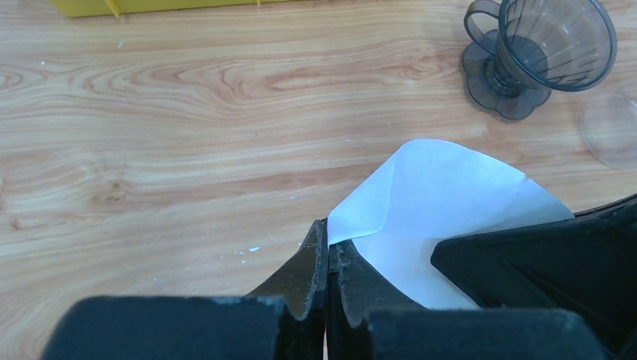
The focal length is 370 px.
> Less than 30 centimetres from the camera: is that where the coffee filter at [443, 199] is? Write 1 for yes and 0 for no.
1
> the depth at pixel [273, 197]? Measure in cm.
32.4 centimetres.
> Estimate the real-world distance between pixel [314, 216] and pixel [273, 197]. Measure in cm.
3.9 centimetres.
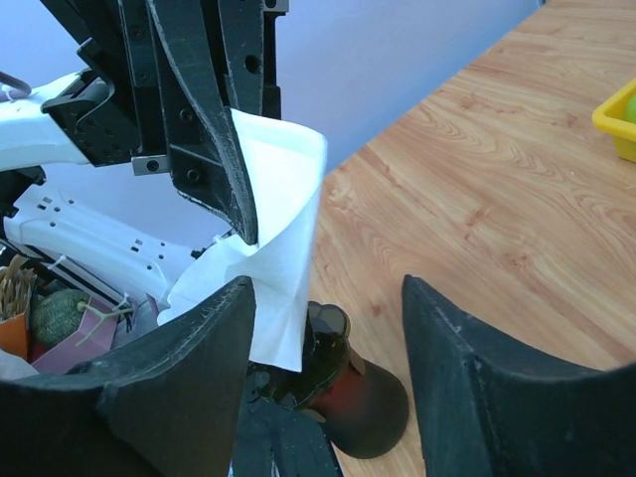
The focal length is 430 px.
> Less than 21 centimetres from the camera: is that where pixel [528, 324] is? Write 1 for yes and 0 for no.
0
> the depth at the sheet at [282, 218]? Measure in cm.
15.9 centimetres.
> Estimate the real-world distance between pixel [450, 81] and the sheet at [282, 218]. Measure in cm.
71.4 centimetres.
